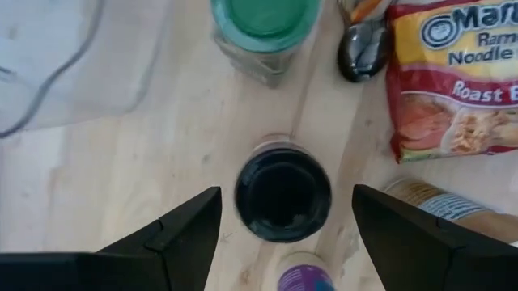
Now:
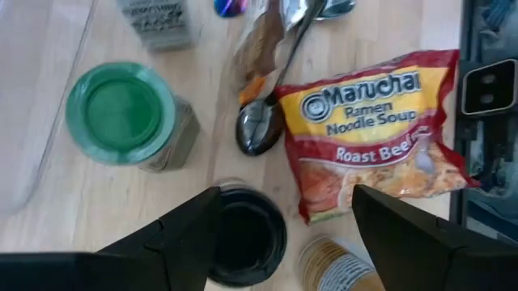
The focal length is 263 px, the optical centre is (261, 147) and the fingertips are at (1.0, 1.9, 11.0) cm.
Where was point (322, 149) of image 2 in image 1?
[437, 81]
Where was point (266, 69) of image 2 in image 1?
out of view
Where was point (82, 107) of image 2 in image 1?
out of view
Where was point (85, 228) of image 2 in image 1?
[183, 137]
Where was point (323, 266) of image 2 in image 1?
[416, 201]
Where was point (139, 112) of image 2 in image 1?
out of view
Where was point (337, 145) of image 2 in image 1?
[457, 77]
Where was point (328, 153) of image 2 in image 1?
[443, 87]
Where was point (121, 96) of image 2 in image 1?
out of view
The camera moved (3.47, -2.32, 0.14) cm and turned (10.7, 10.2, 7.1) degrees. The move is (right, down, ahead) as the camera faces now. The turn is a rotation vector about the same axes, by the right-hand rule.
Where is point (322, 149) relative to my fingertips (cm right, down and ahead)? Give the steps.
Same point in image 1: (437, 81)
Lens distortion: small
Without the rotation = (437, 81) rotated by (-10.7, -10.2, -7.1) degrees = (366, 119)
Parallax in x = 366 - 322 = 44 px
Pixels from centre = 366 - 261 = 105 px
Depth = (focal length * move right - pixels from centre * move ahead) / parallax = (263 * 3.47 - 105 * 0.14) / 44 = (912.61 - 14.7) / 44 = 897.91 / 44 = 20.4 cm
Right of the camera = (x - centre x) * depth / focal length = (322 - 261) * 20.4 / 263 = 4.7 cm
Down from the camera = (y - centre y) * depth / focal length = (149 - 147) * 20.4 / 263 = 0.2 cm
Offset = (right, down, depth) - fingertips = (4.7, 0.2, 20.4) - (1.0, 1.9, 11.0) = (3.7, -1.7, 9.4) cm
If I closed now, would that point be between the fingertips? no
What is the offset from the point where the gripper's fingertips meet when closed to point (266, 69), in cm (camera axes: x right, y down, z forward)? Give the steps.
Same point in image 1: out of view, so can't triangulate
Depth by eye ≈ 11.9 cm
Right of the camera = (x - centre x) * depth / focal length = (266 - 261) * 11.9 / 263 = 0.2 cm
Down from the camera = (y - centre y) * depth / focal length = (69 - 147) * 11.9 / 263 = -3.5 cm
Offset = (right, down, depth) - fingertips = (0.2, -3.5, 11.9) - (1.0, 1.9, 11.0) = (-0.8, -5.4, 0.9) cm
If I closed now, would that point be between the fingertips? no
